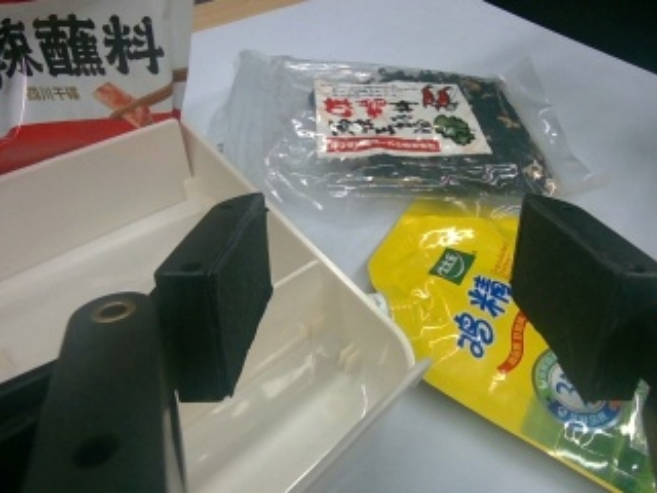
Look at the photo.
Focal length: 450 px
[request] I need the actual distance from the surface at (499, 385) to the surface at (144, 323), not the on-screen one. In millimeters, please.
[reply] ~186 millimeters
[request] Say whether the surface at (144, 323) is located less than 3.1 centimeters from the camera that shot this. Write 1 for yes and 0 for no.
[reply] 0
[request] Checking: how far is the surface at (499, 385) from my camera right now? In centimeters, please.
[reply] ~21.0 centimeters
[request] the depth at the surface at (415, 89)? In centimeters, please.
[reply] ~35.8 centimeters
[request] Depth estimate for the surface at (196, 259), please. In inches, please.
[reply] ~3.1 inches
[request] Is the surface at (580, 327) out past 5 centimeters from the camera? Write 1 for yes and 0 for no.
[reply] 1
